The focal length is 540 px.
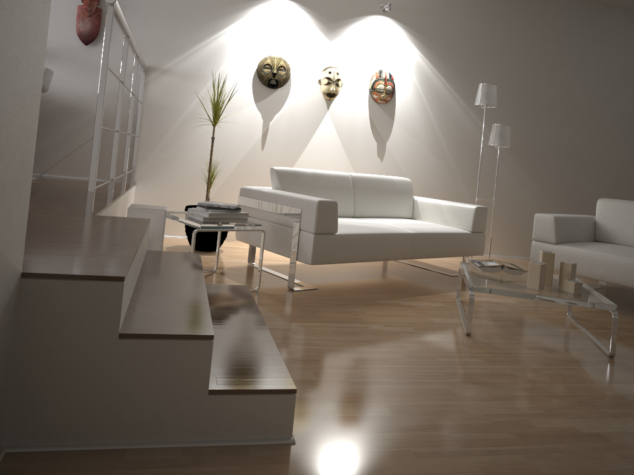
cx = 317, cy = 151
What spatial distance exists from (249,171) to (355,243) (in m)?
1.86

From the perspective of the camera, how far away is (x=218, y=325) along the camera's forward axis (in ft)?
6.74

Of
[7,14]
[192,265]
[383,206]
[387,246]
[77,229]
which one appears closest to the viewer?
[7,14]

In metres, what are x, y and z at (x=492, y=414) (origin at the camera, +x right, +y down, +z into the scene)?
(0.60, 0.91, 1.86)

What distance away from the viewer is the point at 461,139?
18.2 ft

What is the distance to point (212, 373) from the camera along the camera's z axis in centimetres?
160

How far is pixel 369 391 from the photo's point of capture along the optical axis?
196 centimetres

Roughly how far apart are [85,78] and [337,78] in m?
2.23

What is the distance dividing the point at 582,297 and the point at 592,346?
0.86 feet

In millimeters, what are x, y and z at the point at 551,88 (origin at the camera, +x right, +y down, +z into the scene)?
(2502, -664, 5788)

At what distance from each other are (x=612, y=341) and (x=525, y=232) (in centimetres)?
320

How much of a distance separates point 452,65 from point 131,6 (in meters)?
3.12

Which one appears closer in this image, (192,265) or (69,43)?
(192,265)

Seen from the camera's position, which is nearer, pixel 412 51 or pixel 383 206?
pixel 383 206

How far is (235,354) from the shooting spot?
1.78 metres

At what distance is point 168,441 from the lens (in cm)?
147

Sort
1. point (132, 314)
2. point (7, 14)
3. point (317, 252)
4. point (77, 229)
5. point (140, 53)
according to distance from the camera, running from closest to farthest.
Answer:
1. point (7, 14)
2. point (132, 314)
3. point (77, 229)
4. point (317, 252)
5. point (140, 53)

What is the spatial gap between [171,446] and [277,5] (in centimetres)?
421

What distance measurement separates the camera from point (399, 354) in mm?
2378

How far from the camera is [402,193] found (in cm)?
462

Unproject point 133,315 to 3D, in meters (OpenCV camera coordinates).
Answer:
(-0.54, 0.49, 1.60)

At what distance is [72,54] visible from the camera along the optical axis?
465 centimetres

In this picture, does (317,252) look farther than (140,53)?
No
